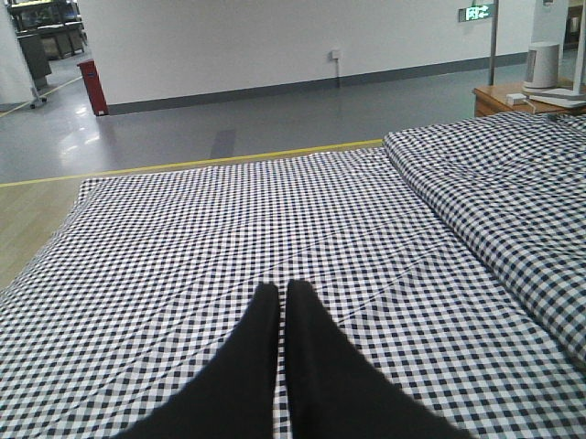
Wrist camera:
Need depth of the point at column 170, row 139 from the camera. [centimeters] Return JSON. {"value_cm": 377.1}
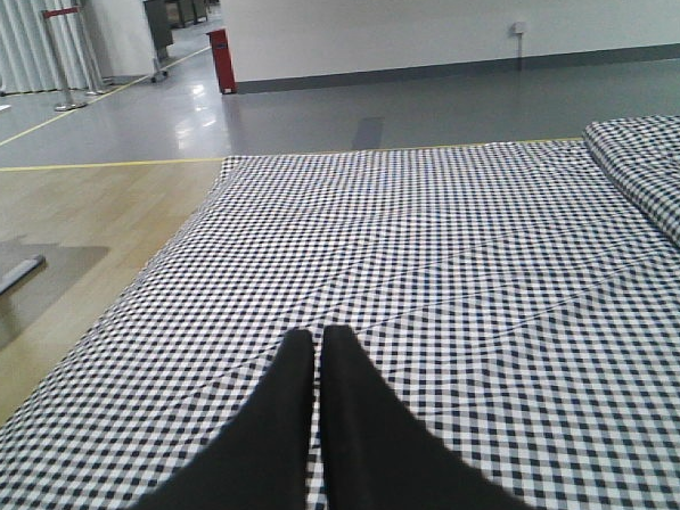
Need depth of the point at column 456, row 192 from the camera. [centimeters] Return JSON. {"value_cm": 131.4}
